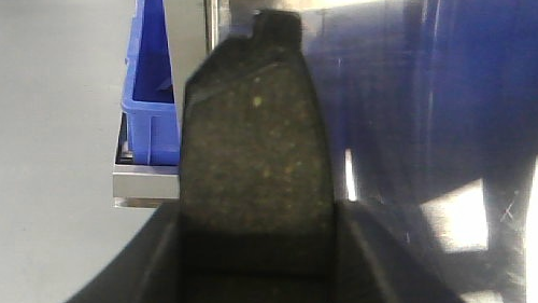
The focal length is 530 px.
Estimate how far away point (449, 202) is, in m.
0.386
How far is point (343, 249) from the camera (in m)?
0.107
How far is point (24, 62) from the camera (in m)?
1.697
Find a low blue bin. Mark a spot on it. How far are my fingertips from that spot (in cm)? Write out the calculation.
Where the fingertips would meet: at (261, 236), depth ≈ 12.0 cm
Low blue bin: at (161, 124), depth ≈ 89.3 cm
Ahead = object depth − fingertip depth = 89.3 − 12.0 = 77.3 cm
Right of the fingertips ≈ -16.6 cm
Down from the fingertips ≈ 0.6 cm
Total distance = √(ahead² + right² + down²) = √(77.3² + (-16.6)² + 0.6²) = 79.1 cm
